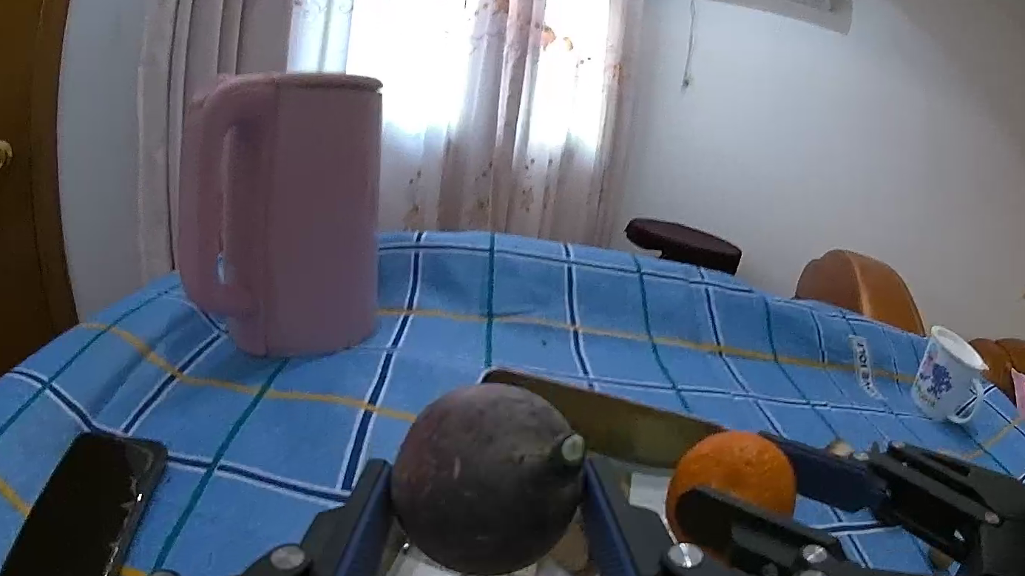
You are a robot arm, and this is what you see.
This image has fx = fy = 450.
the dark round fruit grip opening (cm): 4.4
